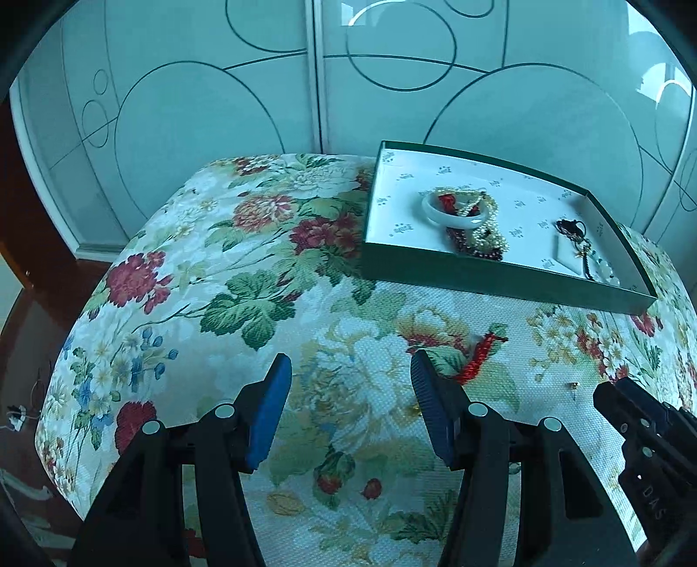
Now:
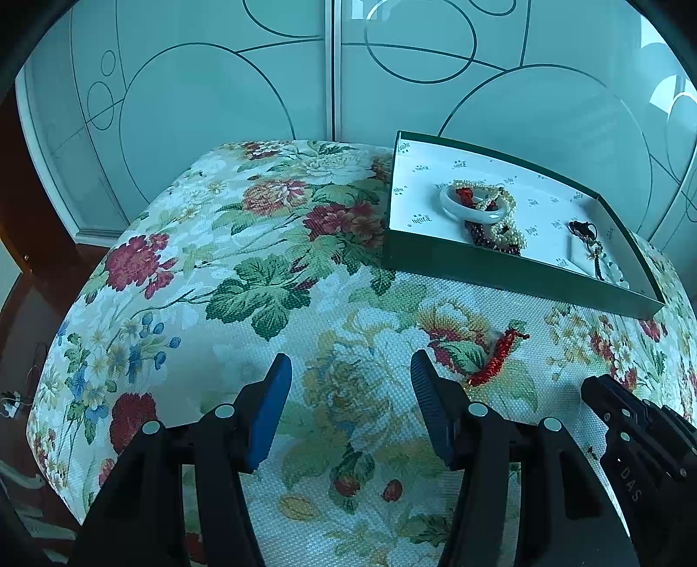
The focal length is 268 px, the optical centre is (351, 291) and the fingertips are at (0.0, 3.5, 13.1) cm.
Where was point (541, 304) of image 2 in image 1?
[524, 306]
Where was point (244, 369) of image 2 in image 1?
[235, 377]
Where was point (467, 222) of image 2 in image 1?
[448, 229]
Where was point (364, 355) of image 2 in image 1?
[345, 362]
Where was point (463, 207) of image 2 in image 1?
[444, 214]
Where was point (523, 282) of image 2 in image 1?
[505, 285]
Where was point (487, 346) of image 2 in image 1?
[466, 349]
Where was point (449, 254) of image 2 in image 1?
[428, 262]
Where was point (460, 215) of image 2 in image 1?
[441, 222]
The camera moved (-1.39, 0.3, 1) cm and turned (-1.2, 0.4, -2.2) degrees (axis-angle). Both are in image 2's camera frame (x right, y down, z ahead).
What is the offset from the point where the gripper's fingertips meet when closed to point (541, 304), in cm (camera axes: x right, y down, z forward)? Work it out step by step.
Match in image 1: (524, 306)
Lens distortion: too large to triangulate
Depth by eye ≈ 17.3 cm
Right of the camera ≈ 15.0 cm
Down from the camera ≈ 1.0 cm
From the fingertips = (right, down, depth) − fingertips = (15.0, 1.0, 17.3) − (0.0, 3.5, 13.1) = (15.0, -2.5, 4.2) cm
Would closing now pinch that exact spot? no
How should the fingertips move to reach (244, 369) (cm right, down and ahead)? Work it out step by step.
Match in image 1: (235, 377)
Lens distortion: too large to triangulate
Depth by eye ≈ 14.1 cm
Right of the camera ≈ -6.2 cm
Down from the camera ≈ 4.5 cm
From the fingertips = (right, down, depth) − fingertips = (-6.2, 4.5, 14.1) − (0.0, 3.5, 13.1) = (-6.2, 1.0, 1.0) cm
Would closing now pinch that exact spot? no
